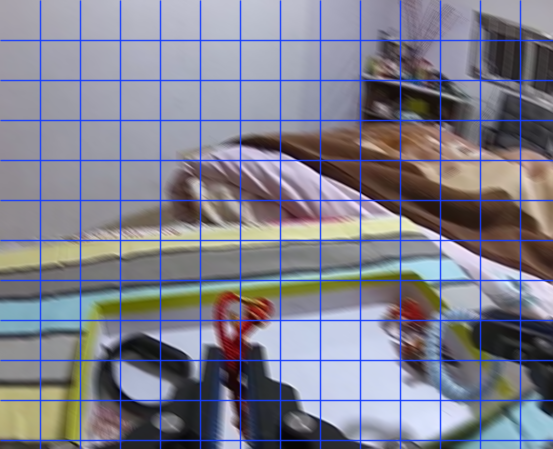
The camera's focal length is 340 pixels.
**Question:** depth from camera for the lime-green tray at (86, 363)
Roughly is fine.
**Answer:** 18 centimeters

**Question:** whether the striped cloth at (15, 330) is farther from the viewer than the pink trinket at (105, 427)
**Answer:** yes

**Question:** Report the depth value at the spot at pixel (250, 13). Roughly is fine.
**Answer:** 134 centimeters

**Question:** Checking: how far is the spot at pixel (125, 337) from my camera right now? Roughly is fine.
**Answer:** 23 centimeters

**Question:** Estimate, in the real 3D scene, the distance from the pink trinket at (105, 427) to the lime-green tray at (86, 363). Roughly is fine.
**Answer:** 4 centimeters

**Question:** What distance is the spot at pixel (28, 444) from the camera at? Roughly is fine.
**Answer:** 13 centimeters

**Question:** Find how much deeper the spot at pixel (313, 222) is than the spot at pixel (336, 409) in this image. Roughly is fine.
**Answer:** 23 centimeters

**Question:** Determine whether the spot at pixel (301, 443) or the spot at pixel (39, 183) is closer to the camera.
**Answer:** the spot at pixel (301, 443)

